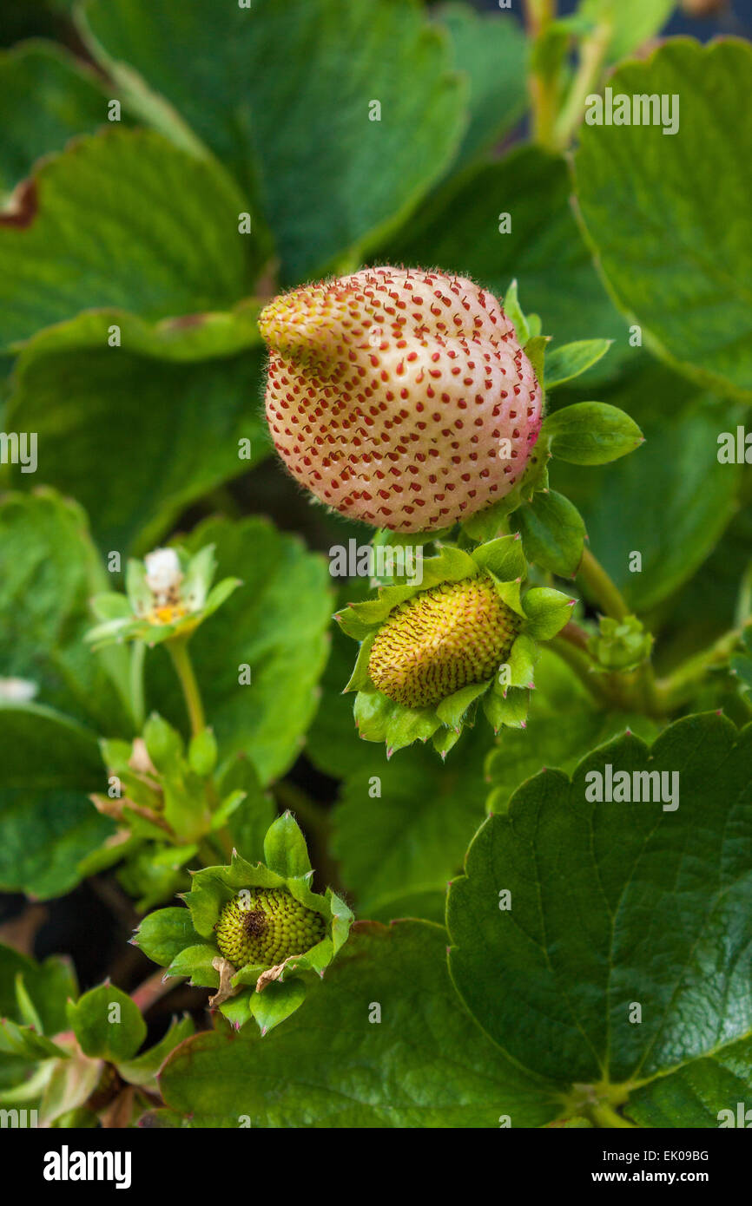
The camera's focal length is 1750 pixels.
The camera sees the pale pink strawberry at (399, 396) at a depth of 16 centimeters.
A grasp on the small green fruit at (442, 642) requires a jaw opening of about 1 centimeter.
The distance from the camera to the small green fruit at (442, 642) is 16 centimeters.
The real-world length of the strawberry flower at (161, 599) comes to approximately 2 centimeters.
